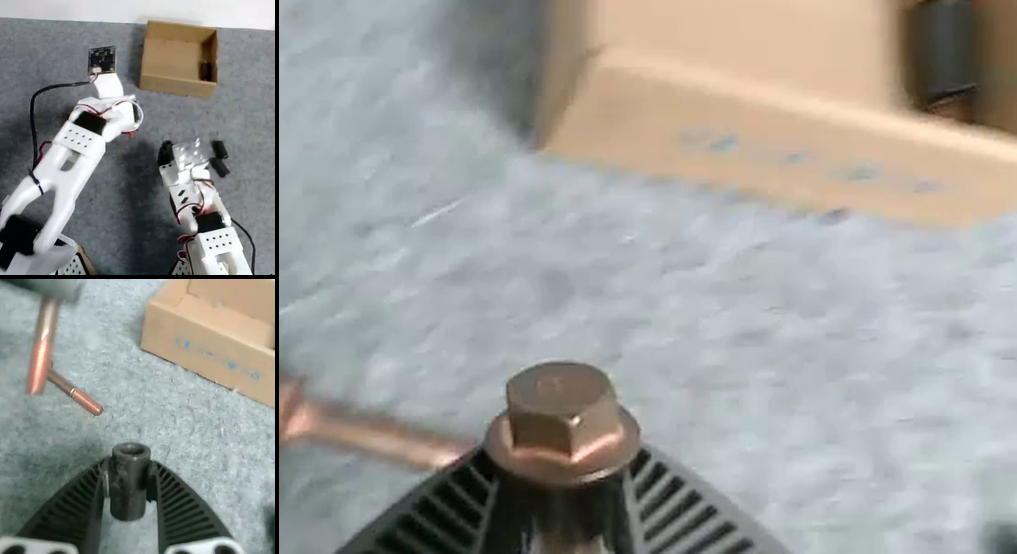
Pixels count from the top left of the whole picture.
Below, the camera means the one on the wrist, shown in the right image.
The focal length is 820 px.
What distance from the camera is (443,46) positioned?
24.3 cm

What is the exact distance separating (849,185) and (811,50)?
59 mm

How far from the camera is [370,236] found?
8.61 inches

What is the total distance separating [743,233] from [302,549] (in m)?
0.155

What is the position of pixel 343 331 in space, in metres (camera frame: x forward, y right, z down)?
(0.209, -0.079, 0.014)

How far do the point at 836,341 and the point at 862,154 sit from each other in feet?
0.194

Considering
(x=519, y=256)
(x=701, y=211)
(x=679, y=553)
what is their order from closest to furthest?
1. (x=679, y=553)
2. (x=519, y=256)
3. (x=701, y=211)

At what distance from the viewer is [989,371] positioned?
277mm

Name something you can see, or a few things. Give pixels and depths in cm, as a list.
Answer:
- copper bolt [563, 424]: 10.8 cm

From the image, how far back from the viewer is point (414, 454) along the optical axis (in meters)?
0.198

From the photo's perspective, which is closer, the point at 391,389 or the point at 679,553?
the point at 679,553

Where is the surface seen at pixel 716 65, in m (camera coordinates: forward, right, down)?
(0.273, 0.022, -0.068)

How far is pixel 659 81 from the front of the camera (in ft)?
0.660

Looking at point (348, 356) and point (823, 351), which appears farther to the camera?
point (823, 351)

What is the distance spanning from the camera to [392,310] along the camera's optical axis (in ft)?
0.706

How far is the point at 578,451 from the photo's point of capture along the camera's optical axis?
0.362ft

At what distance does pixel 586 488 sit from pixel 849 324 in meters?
0.171

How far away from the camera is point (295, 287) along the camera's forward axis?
208mm
